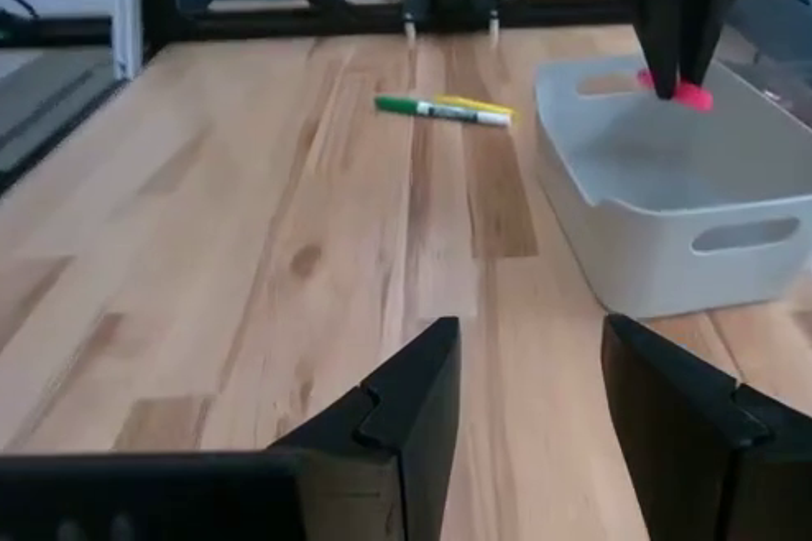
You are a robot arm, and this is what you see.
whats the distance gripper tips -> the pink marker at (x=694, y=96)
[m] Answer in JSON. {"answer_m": 0.229}
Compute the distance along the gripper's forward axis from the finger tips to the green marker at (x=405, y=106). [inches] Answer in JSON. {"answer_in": 16.7}
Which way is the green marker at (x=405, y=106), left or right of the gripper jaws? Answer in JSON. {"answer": "left"}
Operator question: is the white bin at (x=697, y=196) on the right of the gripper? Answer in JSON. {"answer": true}
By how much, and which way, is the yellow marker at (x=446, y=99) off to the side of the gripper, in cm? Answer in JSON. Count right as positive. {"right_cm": -5.1}
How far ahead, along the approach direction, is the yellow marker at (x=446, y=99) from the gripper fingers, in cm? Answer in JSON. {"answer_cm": 43.1}
